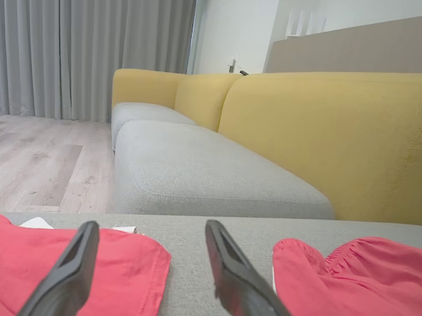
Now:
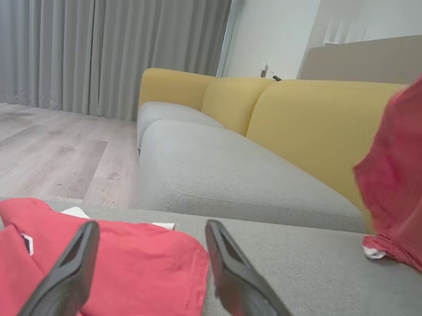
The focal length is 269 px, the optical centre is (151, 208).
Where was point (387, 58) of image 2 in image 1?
[345, 48]
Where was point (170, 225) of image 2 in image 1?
[131, 229]
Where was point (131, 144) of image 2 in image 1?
[107, 146]
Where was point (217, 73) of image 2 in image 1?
[188, 71]
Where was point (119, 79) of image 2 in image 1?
[91, 81]
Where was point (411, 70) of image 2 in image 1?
[368, 58]
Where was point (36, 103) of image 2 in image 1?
[7, 111]
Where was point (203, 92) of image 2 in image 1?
[175, 91]
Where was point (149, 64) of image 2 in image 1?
[120, 65]
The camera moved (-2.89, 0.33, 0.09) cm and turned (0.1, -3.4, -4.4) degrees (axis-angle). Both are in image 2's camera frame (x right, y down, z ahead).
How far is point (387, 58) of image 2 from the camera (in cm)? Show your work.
Same point in image 1: (345, 48)
Lens distortion: too large to triangulate
Depth ≈ 106.2 cm
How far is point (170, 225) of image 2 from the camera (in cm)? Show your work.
Same point in image 1: (131, 229)
Lens distortion: small
With the camera's turn undone = (131, 229) rotated by (-0.1, 3.4, 4.4) degrees = (145, 228)
Shift in x = 145 - 170 = -25 px
Pixels from centre = 145 - 151 = -6 px
Depth = (focal length · move right - pixels from centre · move ahead) / shift = (269 · (-2.89) - (-6) · 0.09) / (-25) = (-777.41 - (-0.54)) / (-25) = -776.87 / (-25) = 31.1 cm
